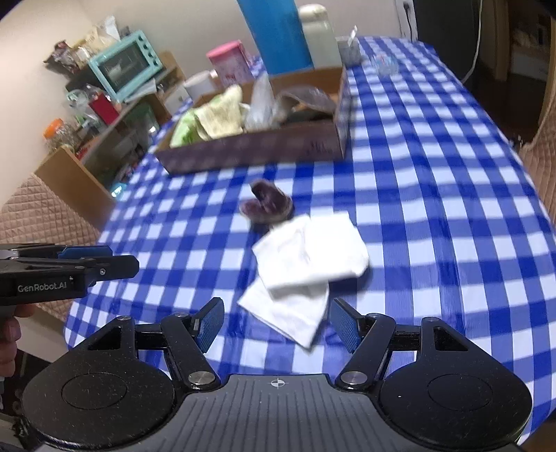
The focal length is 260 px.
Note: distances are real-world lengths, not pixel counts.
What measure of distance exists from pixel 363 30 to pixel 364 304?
51.48 inches

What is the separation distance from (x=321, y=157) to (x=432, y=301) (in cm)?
24.1

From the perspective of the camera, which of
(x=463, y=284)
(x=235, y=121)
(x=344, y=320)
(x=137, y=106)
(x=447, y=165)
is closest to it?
(x=344, y=320)

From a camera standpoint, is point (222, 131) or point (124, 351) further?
point (222, 131)

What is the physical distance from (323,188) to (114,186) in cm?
103.8

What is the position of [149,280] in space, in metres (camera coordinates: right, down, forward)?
(-0.185, 0.058, 0.343)

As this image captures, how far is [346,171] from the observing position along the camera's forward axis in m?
0.336

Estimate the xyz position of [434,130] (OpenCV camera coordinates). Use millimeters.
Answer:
(249, -175, 329)

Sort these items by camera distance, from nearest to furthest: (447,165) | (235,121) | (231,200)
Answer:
(447,165) → (231,200) → (235,121)

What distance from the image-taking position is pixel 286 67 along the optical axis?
0.523m

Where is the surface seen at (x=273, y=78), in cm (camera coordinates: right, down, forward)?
(-0.8, -33.1, 45.7)

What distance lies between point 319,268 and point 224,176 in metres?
0.259

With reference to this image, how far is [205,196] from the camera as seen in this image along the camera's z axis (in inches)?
15.83

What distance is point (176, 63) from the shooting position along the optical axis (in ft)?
3.843

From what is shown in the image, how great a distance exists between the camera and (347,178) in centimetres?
32.9

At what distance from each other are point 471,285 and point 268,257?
219 millimetres

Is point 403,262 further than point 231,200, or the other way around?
point 231,200

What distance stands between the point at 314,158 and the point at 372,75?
1.080 ft

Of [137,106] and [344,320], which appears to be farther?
[137,106]

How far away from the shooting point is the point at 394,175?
30.7 centimetres

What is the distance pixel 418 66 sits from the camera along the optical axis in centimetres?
46.0

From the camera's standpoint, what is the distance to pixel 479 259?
0.699ft

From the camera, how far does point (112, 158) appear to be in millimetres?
1084
